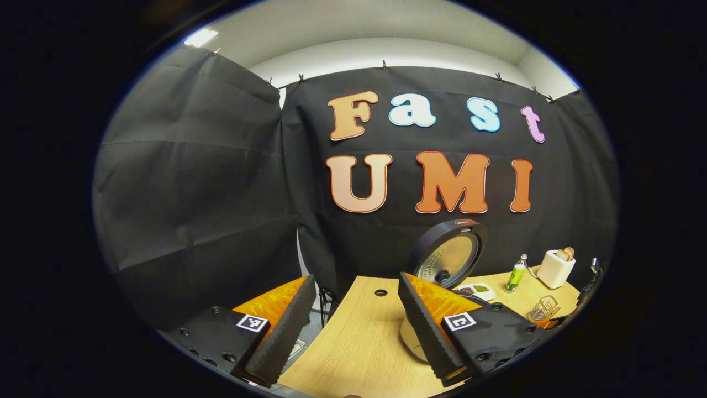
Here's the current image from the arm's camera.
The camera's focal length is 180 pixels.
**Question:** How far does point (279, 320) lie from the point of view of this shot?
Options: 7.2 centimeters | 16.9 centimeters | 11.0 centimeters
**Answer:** 7.2 centimeters

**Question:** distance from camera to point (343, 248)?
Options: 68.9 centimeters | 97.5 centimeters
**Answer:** 97.5 centimeters

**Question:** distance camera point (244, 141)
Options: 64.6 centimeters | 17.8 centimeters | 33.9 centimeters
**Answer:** 64.6 centimeters

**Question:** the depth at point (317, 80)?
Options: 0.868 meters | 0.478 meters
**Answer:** 0.868 meters

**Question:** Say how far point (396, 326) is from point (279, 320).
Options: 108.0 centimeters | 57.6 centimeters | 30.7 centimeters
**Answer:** 57.6 centimeters

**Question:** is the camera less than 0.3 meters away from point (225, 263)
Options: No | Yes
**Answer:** No

